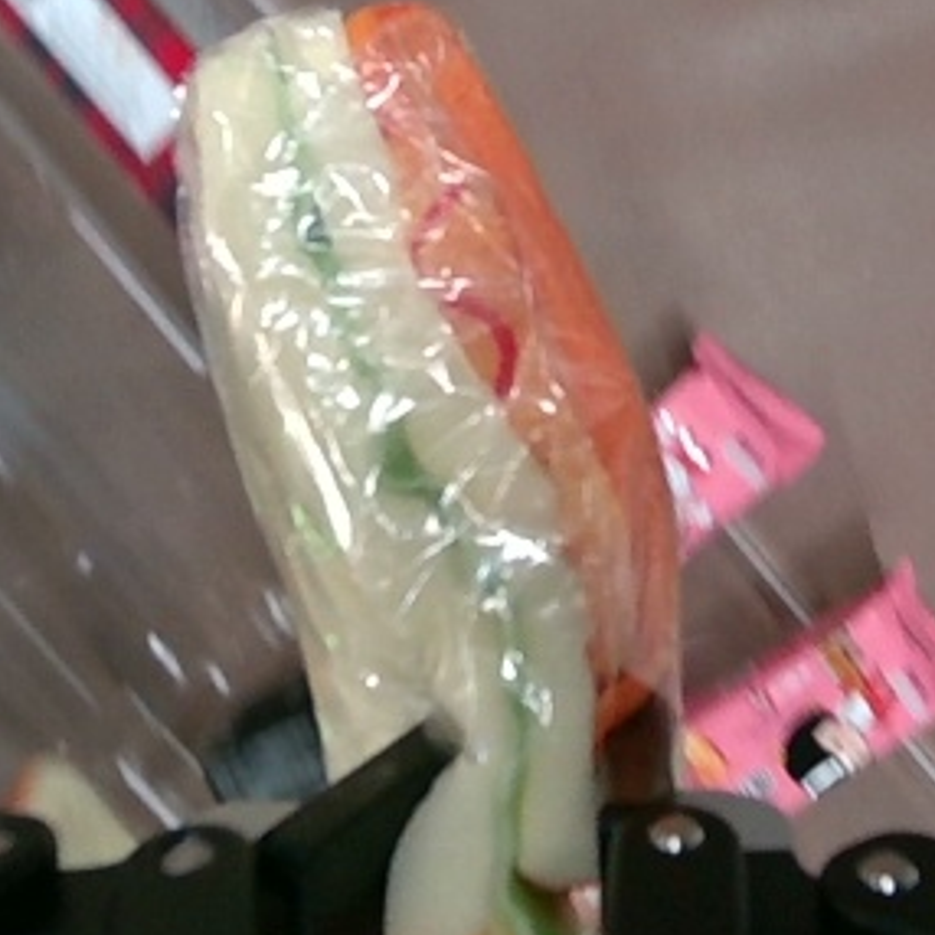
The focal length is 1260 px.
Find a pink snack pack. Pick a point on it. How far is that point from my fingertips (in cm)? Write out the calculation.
Where the fingertips would meet: pixel (556, 729), depth: about 15.5 cm
Pink snack pack: pixel (877, 671), depth: about 45.0 cm
Forward = object depth - fingertip depth = 45.0 - 15.5 = 29.5 cm
Right of the fingertips: about 9.6 cm
Down from the fingertips: about 8.1 cm
Distance = sqrt(forward^2 + right^2 + down^2) = sqrt(29.5^2 + 9.6^2 + 8.1^2) = 32.1 cm
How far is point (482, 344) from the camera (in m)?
0.15
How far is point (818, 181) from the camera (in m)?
0.50
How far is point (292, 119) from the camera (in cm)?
15.3
